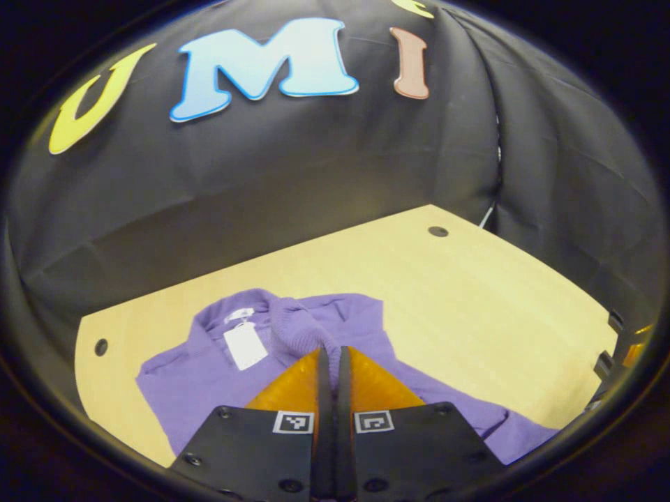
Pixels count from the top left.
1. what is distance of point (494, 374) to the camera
Estimated at 0.227 metres.
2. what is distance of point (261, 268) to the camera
Estimated at 0.475 metres.
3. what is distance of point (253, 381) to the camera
Estimated at 0.232 metres.
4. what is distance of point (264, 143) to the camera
Estimated at 0.381 metres.
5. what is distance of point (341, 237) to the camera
Estimated at 0.572 metres.
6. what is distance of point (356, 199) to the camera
Estimated at 0.572 metres.
